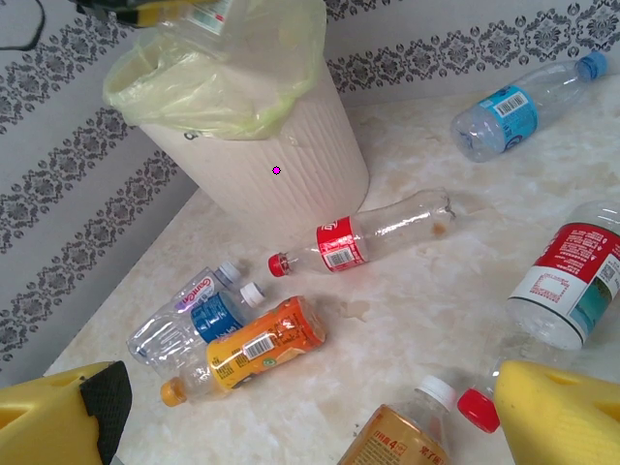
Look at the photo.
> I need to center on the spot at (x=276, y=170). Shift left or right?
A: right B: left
B
